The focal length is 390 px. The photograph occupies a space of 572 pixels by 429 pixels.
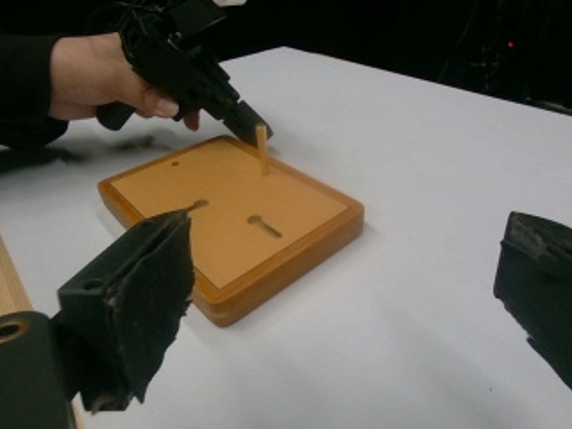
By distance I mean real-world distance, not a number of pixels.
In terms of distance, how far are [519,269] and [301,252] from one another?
15.1 cm

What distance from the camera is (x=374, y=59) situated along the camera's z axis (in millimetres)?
1574

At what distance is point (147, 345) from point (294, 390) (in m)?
0.124

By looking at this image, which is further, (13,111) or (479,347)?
(13,111)

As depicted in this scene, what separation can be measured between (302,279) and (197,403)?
90 millimetres

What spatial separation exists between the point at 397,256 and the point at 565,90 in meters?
1.948

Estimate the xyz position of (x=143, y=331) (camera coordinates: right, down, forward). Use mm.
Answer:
(-26, 22, 74)

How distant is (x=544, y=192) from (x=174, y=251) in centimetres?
31.0

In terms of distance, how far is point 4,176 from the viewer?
1.228ft

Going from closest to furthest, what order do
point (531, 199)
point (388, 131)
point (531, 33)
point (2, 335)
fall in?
point (2, 335) → point (531, 199) → point (388, 131) → point (531, 33)

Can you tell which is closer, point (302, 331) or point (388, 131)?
point (302, 331)

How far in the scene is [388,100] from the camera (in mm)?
473

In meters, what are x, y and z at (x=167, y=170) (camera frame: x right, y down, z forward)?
(-0.096, -0.035, 0.320)

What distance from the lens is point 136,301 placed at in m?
0.071

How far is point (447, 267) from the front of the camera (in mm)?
237

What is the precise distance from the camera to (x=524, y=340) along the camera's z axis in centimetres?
19.1

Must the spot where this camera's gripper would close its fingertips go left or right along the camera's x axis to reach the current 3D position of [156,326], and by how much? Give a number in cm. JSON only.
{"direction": "left", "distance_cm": 4.0}

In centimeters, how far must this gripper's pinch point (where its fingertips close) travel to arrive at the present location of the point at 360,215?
14.5

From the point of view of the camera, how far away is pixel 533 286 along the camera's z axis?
0.079m

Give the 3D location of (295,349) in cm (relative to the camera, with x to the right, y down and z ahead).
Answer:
(0.5, 6.9, 19.9)

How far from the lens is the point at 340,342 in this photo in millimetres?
200

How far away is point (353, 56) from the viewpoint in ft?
4.846

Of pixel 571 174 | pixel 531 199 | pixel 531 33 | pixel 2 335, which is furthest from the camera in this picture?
pixel 531 33

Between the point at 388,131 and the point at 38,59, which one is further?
the point at 388,131

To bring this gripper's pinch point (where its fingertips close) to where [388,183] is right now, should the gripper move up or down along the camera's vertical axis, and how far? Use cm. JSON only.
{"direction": "up", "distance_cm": 3.2}

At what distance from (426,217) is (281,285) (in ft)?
0.404

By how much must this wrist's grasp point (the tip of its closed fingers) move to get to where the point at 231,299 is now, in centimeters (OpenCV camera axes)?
(-4.2, 3.8, 9.2)
